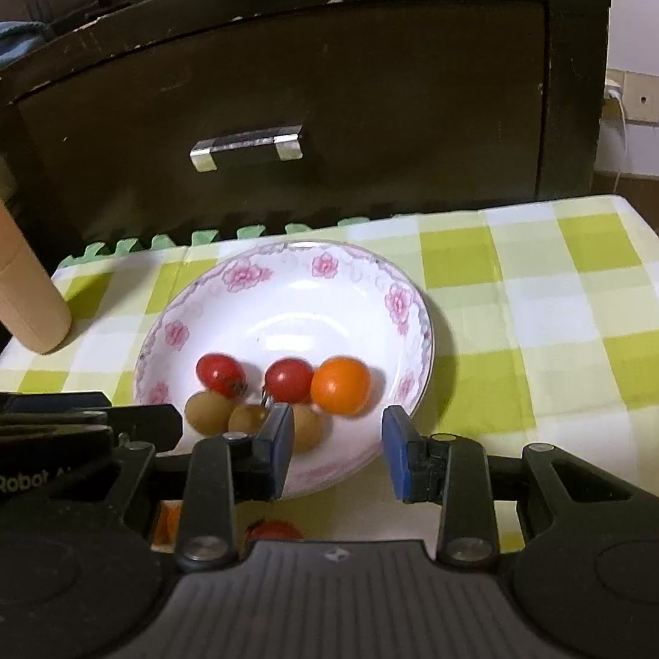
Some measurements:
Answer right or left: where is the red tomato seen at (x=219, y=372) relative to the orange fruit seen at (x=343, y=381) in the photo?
Left.
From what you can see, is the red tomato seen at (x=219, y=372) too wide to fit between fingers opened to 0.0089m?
Yes.
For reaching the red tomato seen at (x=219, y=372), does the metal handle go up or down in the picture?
Down.
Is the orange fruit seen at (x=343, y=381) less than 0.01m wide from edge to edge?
No.
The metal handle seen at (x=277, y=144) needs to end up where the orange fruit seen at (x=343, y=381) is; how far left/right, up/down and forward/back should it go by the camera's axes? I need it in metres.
0.046m to the right, 0.157m down and 0.078m back.
